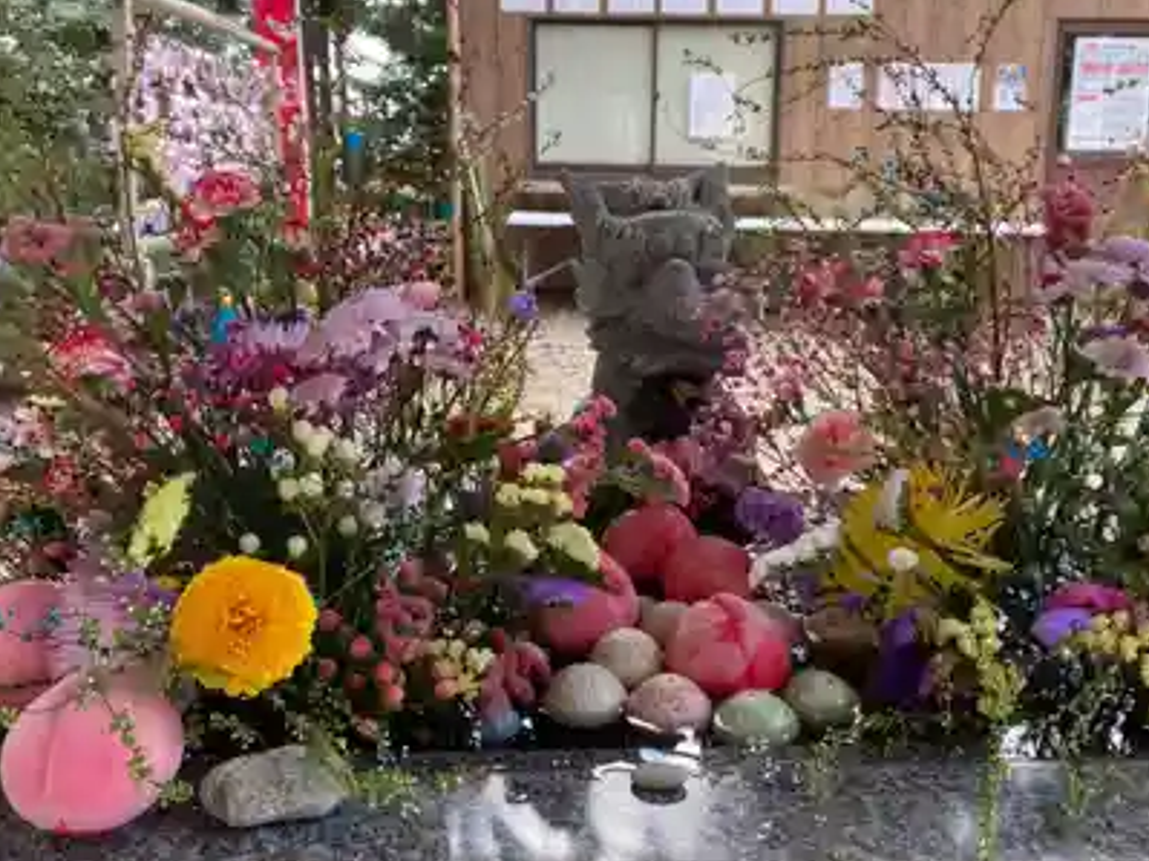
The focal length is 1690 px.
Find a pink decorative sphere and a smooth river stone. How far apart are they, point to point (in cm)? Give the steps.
Pink decorative sphere: pixel (90, 755), depth ≈ 99.4 cm
Smooth river stone: pixel (272, 787), depth ≈ 101.8 cm
Offset across the image ≈ 10.5 cm
Depth offset = 101.8 − 99.4 = 2.4 cm
Straight-line distance = √(offset across the image² + depth offset²) = √(10.5² + 2.4²) = 10.8 cm
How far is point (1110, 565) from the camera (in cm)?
113.3
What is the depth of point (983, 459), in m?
1.130
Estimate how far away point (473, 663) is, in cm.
108.9
